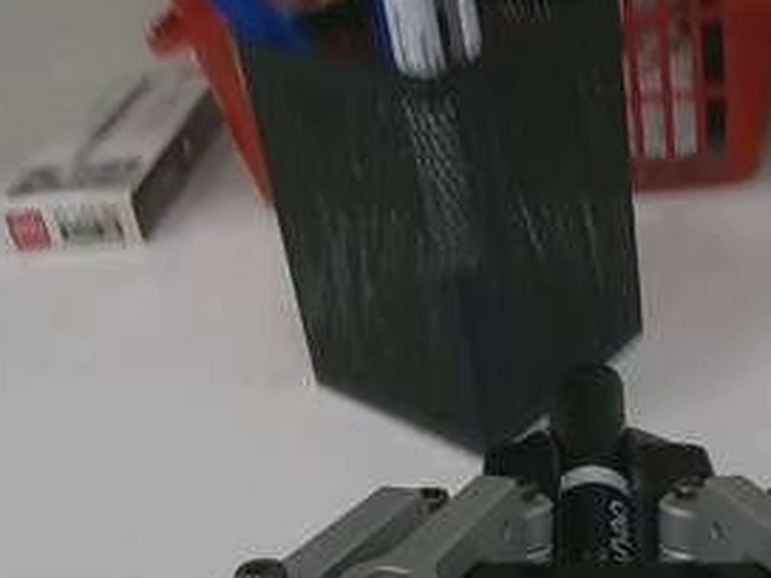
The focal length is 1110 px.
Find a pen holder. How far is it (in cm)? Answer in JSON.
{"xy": [452, 205], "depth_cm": 25.7}
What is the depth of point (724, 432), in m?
0.29
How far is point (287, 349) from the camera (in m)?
0.34
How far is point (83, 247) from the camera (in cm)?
41.7
